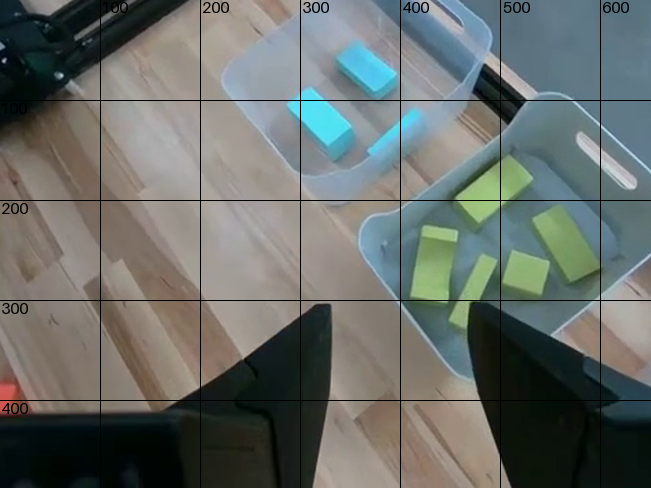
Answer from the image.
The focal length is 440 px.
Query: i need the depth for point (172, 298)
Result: Approximately 410 millimetres
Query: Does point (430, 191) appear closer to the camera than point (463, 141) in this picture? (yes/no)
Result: Yes
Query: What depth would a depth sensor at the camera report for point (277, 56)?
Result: Approximately 422 millimetres
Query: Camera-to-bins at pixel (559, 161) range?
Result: Approximately 358 millimetres
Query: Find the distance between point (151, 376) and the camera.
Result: Approximately 392 millimetres
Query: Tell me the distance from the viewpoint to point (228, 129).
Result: Approximately 453 millimetres
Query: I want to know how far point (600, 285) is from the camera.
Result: Approximately 324 millimetres
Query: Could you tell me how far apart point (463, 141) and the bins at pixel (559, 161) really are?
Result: Approximately 88 millimetres
